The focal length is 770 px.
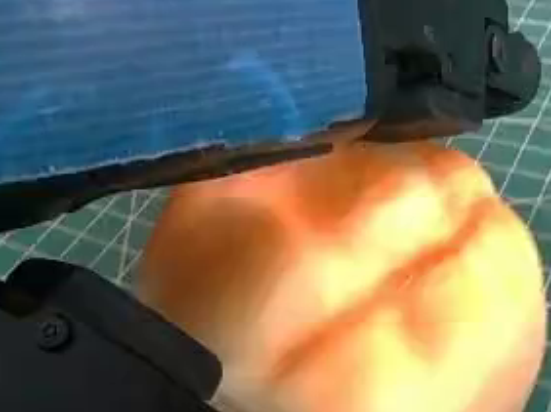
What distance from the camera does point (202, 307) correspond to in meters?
0.122

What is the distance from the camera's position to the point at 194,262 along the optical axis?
0.127 m

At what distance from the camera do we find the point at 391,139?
12.9 centimetres

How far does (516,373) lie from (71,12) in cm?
8.9

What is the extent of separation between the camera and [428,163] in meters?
0.131

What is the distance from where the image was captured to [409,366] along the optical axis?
0.111 m

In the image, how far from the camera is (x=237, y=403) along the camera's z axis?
0.119 metres

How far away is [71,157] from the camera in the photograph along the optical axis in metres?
0.065

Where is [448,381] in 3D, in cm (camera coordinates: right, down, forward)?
(2.6, 2.6, 11.2)

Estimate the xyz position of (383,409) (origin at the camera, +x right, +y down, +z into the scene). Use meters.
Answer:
(0.016, 0.030, 0.111)

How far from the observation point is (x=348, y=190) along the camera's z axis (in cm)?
12.5

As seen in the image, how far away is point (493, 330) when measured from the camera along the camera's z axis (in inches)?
4.57

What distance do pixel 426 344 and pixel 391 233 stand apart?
0.063ft

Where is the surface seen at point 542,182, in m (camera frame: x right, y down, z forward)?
(0.065, -0.006, 0.183)

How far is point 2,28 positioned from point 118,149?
0.042 feet

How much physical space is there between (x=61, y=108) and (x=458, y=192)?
0.273 feet

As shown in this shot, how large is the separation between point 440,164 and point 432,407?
4.3 cm
